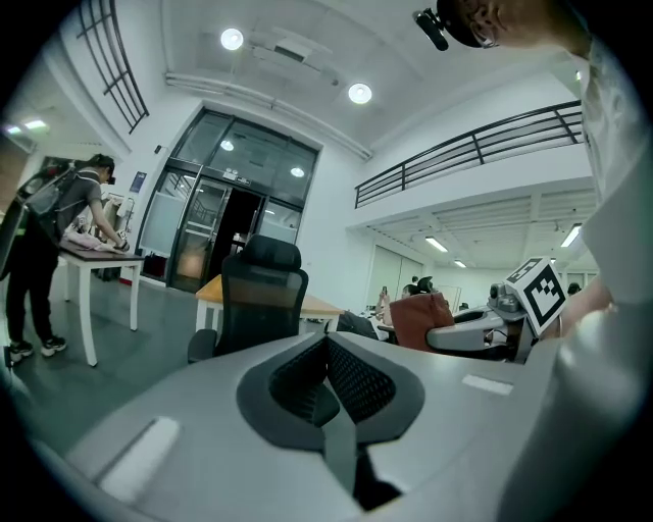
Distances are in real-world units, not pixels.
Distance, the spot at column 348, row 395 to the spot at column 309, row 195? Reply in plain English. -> Roughly 3.82 metres in a straight line.
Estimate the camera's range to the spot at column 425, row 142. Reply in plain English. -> Estimated at 2.37 metres.
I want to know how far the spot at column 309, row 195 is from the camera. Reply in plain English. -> Its depth is about 3.52 metres.
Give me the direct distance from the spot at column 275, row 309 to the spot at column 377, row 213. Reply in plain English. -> Best guess: 2.93 metres.
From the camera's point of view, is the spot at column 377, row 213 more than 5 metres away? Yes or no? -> no
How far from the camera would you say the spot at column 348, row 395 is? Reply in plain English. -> Approximately 0.07 metres.
